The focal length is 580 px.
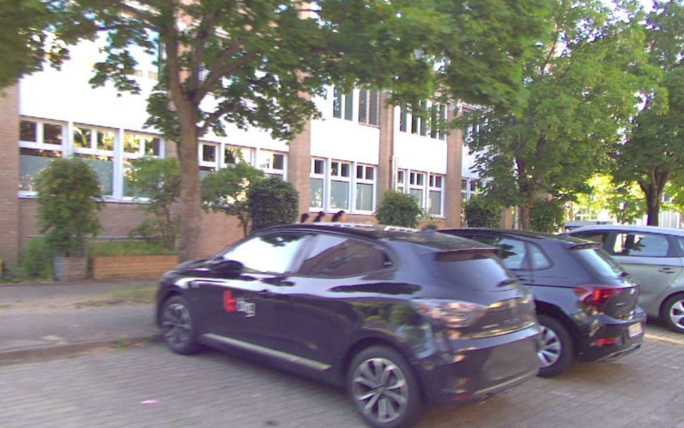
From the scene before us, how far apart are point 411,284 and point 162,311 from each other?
309 centimetres

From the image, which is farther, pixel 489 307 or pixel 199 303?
pixel 199 303

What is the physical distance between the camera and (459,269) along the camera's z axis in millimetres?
4285

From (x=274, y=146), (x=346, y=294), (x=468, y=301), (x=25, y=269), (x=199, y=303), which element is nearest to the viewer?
(x=468, y=301)

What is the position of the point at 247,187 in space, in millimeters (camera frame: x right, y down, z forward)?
(-2664, -728, 16022)

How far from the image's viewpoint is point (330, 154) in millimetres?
24098

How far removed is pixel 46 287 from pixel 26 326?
13.5ft

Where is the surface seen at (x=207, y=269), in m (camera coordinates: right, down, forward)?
(-1.36, 0.54, 5.72)

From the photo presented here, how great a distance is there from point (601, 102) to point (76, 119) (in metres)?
14.0

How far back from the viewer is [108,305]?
766 cm

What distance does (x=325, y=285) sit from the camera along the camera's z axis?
4.68 m

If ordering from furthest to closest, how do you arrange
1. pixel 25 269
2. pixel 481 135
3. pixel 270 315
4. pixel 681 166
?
1. pixel 681 166
2. pixel 481 135
3. pixel 25 269
4. pixel 270 315

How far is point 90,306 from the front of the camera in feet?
24.6

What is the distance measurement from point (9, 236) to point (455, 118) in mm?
13018

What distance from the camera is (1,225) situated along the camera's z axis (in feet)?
46.3

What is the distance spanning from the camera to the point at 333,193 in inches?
968

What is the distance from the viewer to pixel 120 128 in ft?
56.1

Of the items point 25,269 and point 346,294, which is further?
point 25,269

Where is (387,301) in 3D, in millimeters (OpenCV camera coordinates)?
(320, 607, 4218)

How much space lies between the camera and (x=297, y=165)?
2212 centimetres

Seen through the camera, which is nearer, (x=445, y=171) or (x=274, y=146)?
(x=274, y=146)

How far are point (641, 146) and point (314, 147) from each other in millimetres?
12475

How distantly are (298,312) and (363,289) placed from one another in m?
0.63
